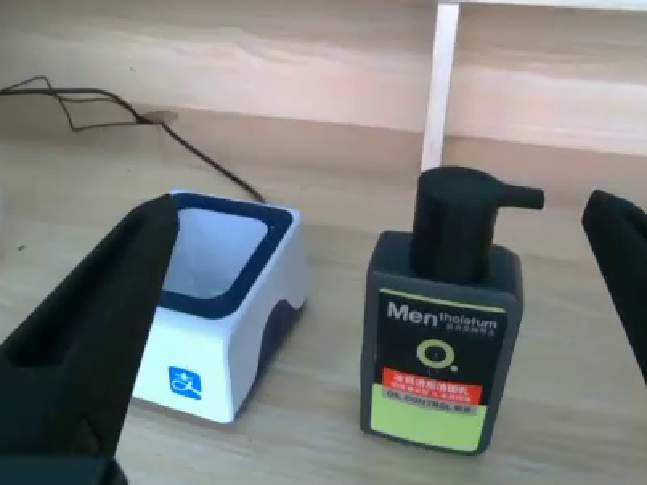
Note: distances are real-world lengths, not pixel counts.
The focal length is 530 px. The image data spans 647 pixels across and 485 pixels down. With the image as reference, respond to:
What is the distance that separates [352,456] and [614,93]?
0.42 m

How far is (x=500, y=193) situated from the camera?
0.18m

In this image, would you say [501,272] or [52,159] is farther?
[52,159]

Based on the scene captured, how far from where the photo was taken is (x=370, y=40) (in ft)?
1.72

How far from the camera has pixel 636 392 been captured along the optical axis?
278 mm

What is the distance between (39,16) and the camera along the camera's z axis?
0.62 meters

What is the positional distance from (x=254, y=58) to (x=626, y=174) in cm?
40.0

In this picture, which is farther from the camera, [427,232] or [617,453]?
[617,453]

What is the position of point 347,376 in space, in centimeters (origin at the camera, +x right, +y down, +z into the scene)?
(1.4, 7.4, 29.3)

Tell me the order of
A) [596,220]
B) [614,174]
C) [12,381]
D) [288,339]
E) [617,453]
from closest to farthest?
1. [12,381]
2. [596,220]
3. [617,453]
4. [288,339]
5. [614,174]

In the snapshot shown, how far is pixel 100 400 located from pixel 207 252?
0.23 m

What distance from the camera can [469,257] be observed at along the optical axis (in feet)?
0.64

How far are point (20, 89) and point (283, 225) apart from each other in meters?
0.50

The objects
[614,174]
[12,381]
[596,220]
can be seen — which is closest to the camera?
[12,381]

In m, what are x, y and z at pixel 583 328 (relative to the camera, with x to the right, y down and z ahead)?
(0.161, 0.053, 0.320)

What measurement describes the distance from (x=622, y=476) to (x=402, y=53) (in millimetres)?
415

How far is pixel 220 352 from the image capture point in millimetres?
240

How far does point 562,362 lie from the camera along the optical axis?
29.7 cm

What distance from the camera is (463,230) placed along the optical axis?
0.19m

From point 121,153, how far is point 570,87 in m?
0.45

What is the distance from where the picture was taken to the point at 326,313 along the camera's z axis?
337 millimetres

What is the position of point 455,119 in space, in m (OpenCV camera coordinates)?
(0.139, -0.129, 0.548)

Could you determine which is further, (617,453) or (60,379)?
(617,453)
